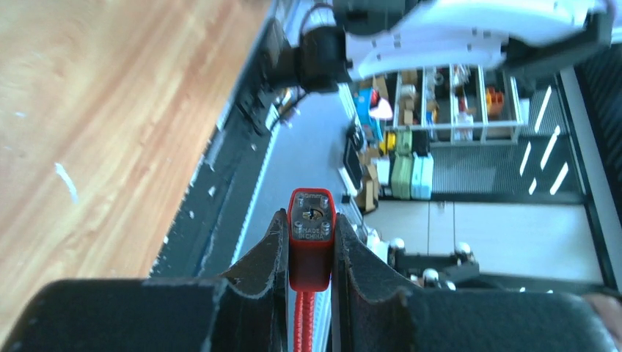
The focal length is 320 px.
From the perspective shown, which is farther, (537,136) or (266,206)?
(537,136)

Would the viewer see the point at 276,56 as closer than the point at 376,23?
No

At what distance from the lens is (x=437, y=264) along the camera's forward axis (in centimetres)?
103.0

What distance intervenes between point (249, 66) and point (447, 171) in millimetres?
4335

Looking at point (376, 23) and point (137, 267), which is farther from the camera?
point (137, 267)

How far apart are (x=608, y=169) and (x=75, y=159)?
4810mm

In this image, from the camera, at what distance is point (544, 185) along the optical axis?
3873 millimetres

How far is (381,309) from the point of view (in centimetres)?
4.3

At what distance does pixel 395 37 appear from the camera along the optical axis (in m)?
0.404

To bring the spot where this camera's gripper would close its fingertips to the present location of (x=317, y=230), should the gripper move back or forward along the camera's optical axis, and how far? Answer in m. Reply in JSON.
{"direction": "back", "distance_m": 0.030}

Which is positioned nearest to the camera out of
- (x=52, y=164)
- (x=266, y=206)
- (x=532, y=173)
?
(x=52, y=164)

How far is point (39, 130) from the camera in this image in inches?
8.95

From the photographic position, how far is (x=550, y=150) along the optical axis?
13.310 ft

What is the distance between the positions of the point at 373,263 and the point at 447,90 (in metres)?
5.229

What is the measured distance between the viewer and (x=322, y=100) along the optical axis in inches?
29.53

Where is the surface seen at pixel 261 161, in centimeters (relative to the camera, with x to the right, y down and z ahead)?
(-8.7, -2.7, 49.9)

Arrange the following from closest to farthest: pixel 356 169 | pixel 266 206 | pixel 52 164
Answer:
pixel 52 164 < pixel 266 206 < pixel 356 169

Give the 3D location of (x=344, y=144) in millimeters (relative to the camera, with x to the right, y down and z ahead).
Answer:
(79, -98, 910)

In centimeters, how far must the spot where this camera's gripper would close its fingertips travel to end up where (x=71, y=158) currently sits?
21.8

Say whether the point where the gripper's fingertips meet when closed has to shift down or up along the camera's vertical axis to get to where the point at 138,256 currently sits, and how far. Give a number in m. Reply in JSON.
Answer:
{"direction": "down", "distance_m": 0.057}

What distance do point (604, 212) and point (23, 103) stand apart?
15.264 feet

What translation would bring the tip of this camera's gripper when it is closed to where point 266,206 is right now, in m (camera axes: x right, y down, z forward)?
(-0.080, 0.027, 0.367)

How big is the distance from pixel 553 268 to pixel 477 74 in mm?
2841

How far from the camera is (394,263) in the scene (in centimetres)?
104.9

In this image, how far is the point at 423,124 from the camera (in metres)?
4.491

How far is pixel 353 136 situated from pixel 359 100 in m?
3.249

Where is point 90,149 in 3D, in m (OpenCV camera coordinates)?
(-0.188, -0.024, 0.261)
